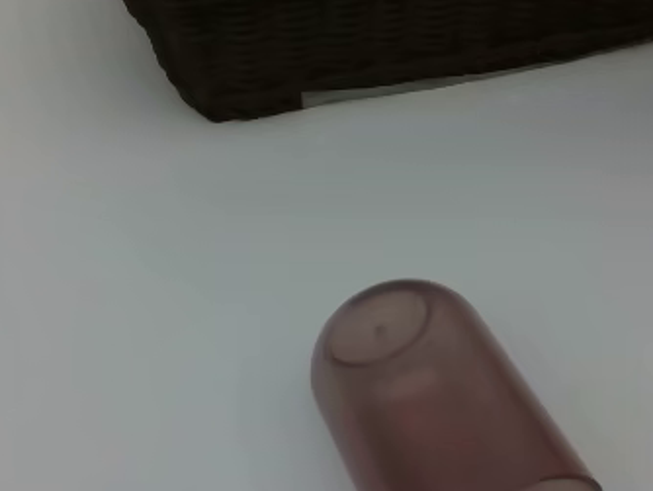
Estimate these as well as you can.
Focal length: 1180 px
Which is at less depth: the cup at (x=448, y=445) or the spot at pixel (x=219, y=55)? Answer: the cup at (x=448, y=445)
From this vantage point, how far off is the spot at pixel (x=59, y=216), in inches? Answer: 18.7 in
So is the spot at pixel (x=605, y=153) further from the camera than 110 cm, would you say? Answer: no
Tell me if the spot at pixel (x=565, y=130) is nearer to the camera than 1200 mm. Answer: yes
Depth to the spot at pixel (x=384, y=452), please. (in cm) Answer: 34.0 cm
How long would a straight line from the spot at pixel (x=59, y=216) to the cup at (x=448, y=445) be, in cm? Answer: 21.5 cm
